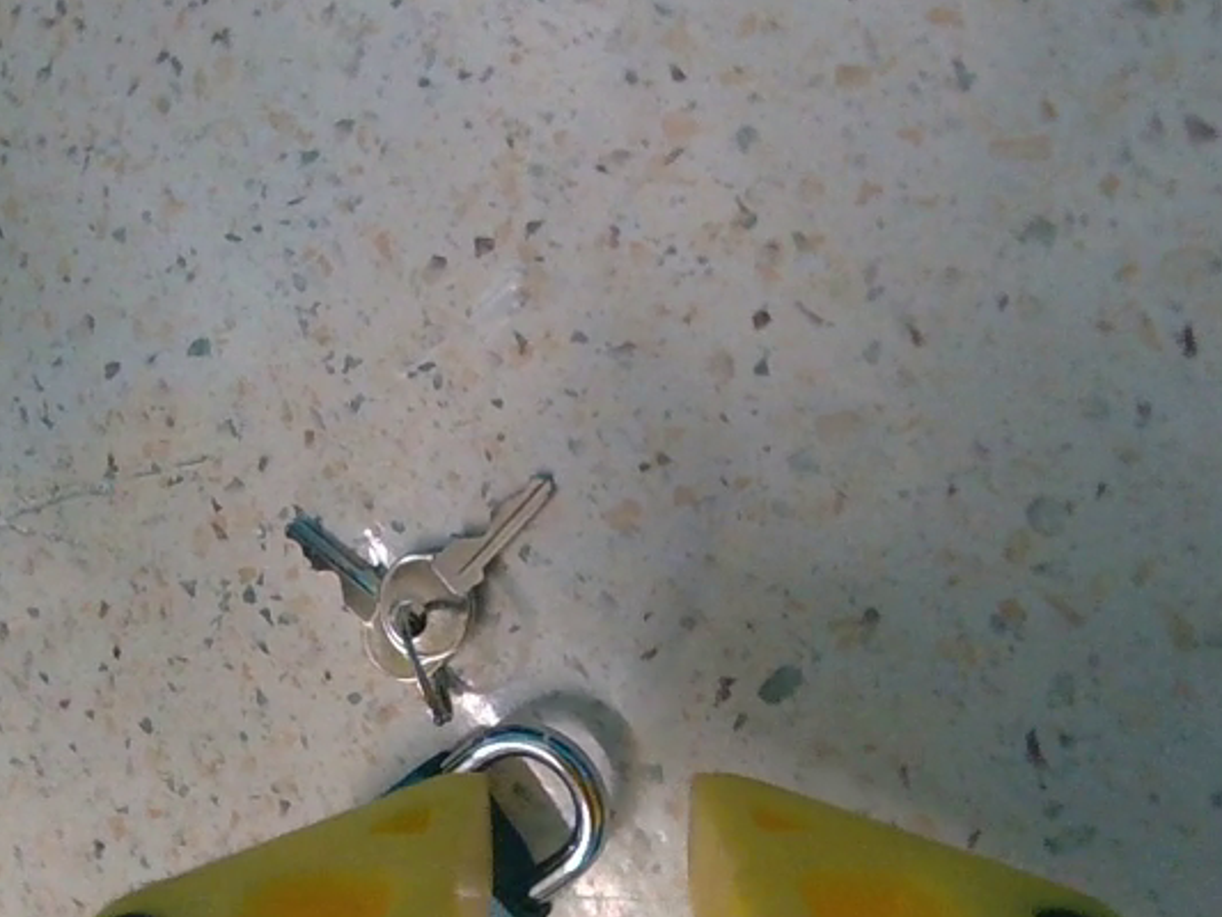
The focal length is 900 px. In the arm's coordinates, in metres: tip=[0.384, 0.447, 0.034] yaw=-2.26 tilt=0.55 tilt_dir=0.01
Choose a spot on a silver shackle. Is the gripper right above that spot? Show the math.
Silver shackle: at (576, 789)
Where the gripper would land: (645, 758)
Error right in the picture: about -0.007 m
Error up in the picture: about -0.003 m
Picture right, in the arm's axes = (cos(yaw), sin(yaw)) = (cos(-2.26), sin(-2.26)) = (-0.636, -0.772)
Picture up, in the arm's axes = (-sin(yaw), cos(yaw)) = (0.772, -0.636)
Move = error right * picture right + error up * picture up = -0.007 * (-0.636, -0.772) + (-0.003) * (0.772, -0.636) = (0.002, 0.007) m
Goal = tip + move = (0.384, 0.447) + (0.002, 0.007) = (0.386, 0.454) m
Distance to move = sqrt(0.002^2 + 0.007^2) = 0.007 m
Lined up (within 0.02 m)? 0.007 < 0.02, so yes
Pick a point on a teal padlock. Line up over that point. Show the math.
Teal padlock: at (512, 853)
Where the gripper would land: (645, 758)
Error right in the picture: about -0.016 m
Error up in the picture: about -0.013 m
Picture right, in the arm's axes = (cos(yaw), sin(yaw)) = (cos(-2.26), sin(-2.26)) = (-0.636, -0.772)
Picture up, in the arm's axes = (-sin(yaw), cos(yaw)) = (0.772, -0.636)
Move = error right * picture right + error up * picture up = -0.016 * (-0.636, -0.772) + (-0.013) * (0.772, -0.636) = (0.000, 0.021) m
Goal = tip + move = (0.384, 0.447) + (0.000, 0.021) = (0.384, 0.468) m
Distance to move = sqrt(0.000^2 + 0.021^2) = 0.021 m
Lined up before moving (within 0.02 m)? 0.021 >= 0.02, so no
